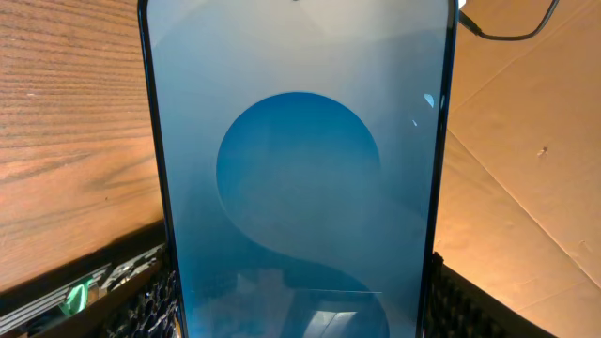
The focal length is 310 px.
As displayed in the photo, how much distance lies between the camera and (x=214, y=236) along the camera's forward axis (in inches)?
3.29

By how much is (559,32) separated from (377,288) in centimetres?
81.7

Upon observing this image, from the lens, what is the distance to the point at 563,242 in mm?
696

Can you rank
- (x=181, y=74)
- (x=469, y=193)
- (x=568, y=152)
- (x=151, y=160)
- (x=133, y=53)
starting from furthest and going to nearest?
(x=469, y=193) > (x=568, y=152) > (x=151, y=160) > (x=133, y=53) > (x=181, y=74)

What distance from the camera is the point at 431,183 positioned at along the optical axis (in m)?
0.080

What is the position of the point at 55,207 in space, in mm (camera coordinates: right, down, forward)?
(-189, 29, 231)

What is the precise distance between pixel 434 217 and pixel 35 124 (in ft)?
0.635

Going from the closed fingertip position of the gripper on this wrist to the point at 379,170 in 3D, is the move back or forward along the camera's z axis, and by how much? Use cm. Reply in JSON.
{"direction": "back", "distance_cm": 1.7}

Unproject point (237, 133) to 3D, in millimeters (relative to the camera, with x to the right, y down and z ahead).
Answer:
(-16, -9, 76)

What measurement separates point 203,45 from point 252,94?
0.60 inches

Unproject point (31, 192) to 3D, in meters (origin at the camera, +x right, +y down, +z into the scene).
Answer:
(-0.177, 0.015, 0.196)

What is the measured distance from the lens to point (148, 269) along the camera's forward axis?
81 mm

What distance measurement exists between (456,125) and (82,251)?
0.788 meters

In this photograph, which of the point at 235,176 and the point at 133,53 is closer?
the point at 235,176

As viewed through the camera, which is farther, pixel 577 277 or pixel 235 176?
pixel 577 277

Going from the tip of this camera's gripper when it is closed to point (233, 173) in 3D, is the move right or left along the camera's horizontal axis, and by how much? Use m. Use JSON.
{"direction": "left", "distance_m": 0.017}

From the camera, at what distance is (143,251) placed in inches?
15.99

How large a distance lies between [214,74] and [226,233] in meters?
0.041

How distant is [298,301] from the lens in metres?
0.090

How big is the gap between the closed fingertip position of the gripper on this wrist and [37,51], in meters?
0.143

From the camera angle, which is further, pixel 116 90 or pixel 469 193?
pixel 469 193

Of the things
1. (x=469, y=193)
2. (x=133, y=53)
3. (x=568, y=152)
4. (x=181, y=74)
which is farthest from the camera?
(x=469, y=193)

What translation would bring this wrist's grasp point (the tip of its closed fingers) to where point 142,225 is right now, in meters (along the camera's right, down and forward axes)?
(-0.211, 0.040, 0.305)

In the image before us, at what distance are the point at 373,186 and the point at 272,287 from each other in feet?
0.135

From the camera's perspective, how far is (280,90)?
0.239ft

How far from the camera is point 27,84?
0.137 m

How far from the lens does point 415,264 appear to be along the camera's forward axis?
0.087m
